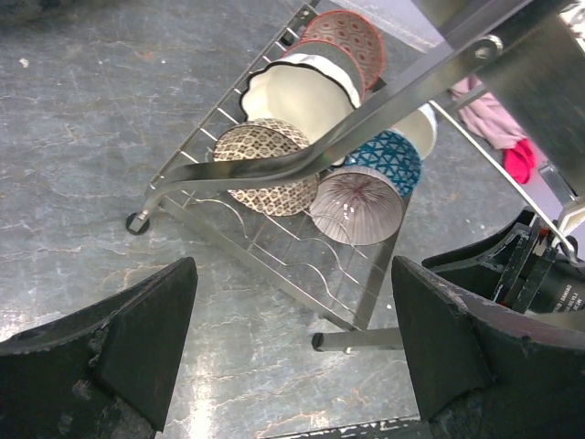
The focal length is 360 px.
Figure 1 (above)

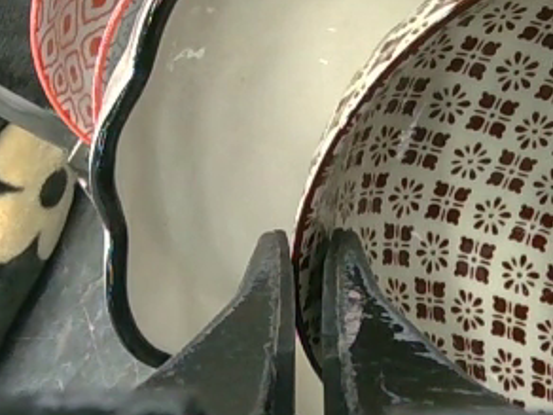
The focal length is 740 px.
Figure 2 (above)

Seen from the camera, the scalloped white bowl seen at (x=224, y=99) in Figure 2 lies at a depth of 154 mm.
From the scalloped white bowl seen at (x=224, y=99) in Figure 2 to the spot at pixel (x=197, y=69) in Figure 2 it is 11 mm.
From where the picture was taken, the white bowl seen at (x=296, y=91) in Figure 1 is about 398 mm away.
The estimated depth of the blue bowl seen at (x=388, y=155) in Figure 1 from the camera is 427 mm.
